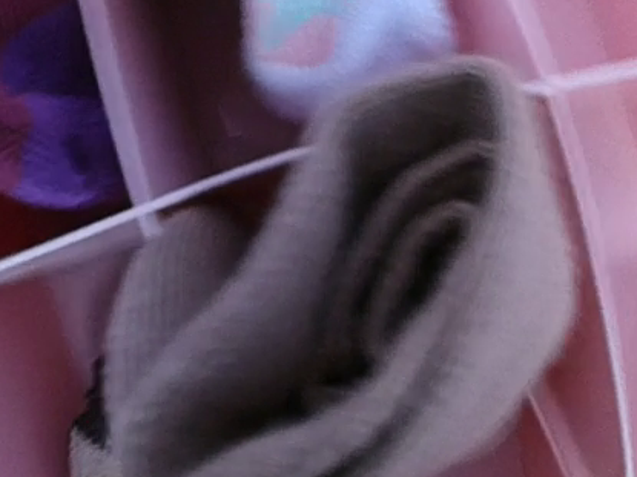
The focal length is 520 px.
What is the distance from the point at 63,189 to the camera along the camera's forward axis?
69 mm

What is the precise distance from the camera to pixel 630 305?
0.445 feet

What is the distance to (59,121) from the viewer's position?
0.224ft

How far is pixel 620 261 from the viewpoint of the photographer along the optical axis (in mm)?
135

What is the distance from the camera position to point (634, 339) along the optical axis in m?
0.136

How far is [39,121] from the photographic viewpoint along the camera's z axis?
66 mm

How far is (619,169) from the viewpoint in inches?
5.25

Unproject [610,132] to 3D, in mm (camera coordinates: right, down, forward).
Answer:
(84, -31, 132)

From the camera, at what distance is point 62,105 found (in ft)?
0.225

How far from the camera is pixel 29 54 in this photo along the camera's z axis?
0.065 metres
